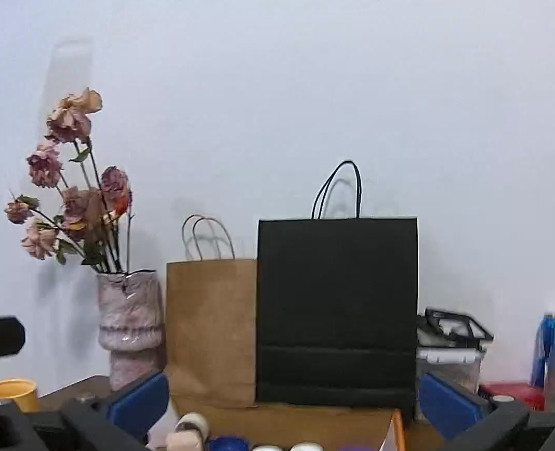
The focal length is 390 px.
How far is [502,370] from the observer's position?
591mm

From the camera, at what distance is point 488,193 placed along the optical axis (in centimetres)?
62.5

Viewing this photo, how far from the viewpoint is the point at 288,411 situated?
469 mm

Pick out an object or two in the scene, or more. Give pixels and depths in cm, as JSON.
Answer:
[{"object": "blue cap", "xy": [227, 449], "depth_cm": 43.2}, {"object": "yellow mug", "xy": [28, 399], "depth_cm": 44.2}]

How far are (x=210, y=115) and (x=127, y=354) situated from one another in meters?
0.508

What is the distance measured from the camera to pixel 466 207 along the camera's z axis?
635 mm

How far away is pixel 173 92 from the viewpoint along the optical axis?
0.818 m

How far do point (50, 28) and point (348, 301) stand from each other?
4.031 feet

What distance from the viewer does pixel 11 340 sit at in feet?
0.523

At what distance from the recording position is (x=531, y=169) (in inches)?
23.71

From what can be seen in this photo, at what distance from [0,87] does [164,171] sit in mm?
867

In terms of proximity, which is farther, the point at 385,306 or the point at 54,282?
the point at 54,282

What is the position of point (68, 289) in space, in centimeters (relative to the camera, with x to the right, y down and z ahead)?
(-53.3, 14.5, 87.1)

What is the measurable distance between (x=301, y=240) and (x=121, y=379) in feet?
1.465

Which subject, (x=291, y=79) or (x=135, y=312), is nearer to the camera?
(x=135, y=312)

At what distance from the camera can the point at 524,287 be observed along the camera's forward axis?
0.592m

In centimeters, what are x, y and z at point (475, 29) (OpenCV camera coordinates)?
(39.1, -41.9, 64.7)
